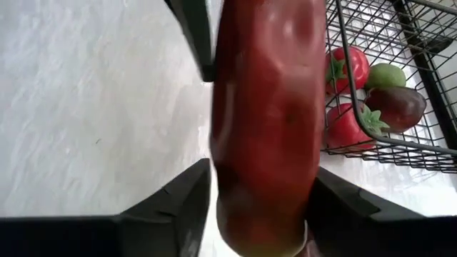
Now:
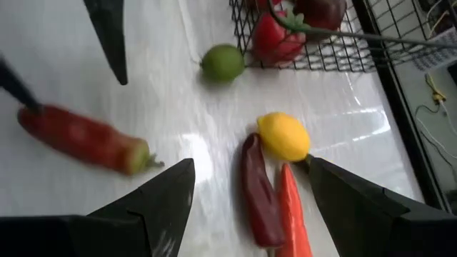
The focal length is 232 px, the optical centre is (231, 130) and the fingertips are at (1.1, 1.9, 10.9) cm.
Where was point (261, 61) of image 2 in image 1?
[328, 144]
